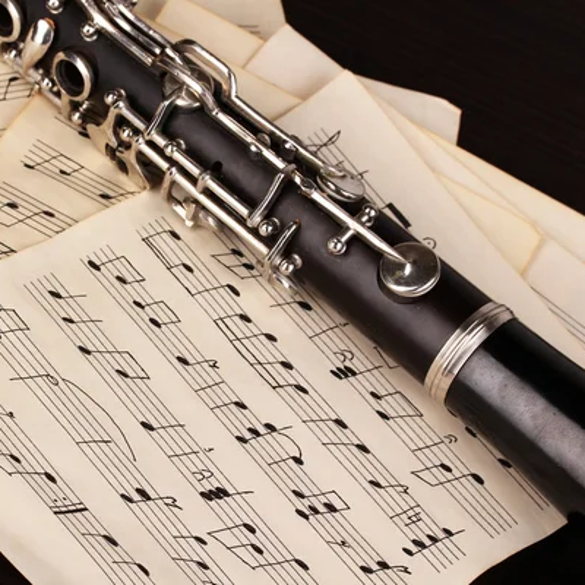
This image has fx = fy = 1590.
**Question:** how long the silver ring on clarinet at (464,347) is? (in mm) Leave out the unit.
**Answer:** 36

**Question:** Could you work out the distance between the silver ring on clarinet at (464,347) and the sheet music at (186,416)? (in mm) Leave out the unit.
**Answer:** 97

